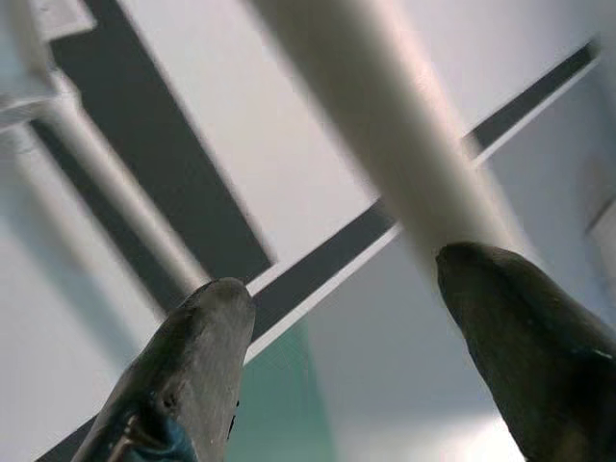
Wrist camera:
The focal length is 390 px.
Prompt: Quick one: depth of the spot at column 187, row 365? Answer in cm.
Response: 6.3cm

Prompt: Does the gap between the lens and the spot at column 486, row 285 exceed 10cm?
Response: Nope

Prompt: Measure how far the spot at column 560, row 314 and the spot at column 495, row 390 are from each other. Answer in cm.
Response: 2.5cm

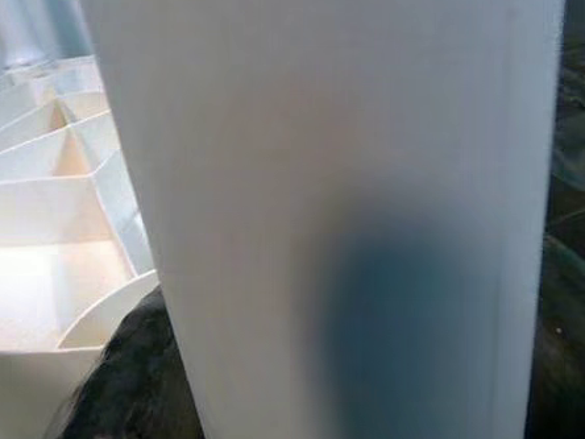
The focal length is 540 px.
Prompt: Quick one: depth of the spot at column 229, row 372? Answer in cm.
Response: 5.6cm

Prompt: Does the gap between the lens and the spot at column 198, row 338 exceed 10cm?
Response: Nope

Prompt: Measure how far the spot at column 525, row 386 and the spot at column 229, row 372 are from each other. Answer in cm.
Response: 3.3cm

